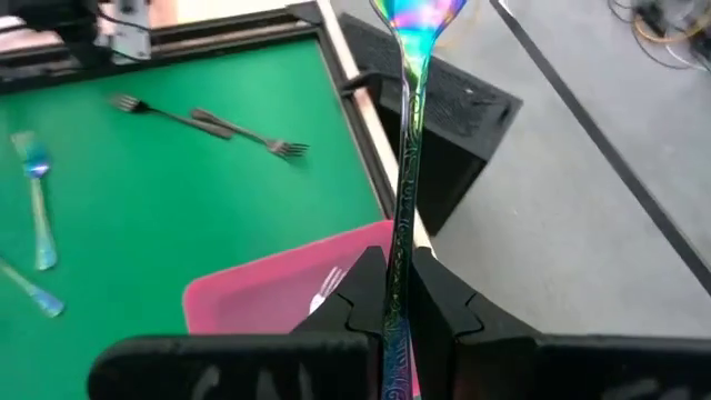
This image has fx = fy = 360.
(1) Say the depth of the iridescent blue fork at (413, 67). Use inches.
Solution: 3.6 inches
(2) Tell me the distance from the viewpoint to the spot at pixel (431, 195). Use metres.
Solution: 1.143 metres
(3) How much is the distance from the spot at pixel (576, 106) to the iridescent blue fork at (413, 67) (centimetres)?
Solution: 206.1 centimetres
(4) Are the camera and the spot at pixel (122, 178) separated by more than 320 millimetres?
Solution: yes
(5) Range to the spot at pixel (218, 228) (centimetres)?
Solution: 48.2 centimetres
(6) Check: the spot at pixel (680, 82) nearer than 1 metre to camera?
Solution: no
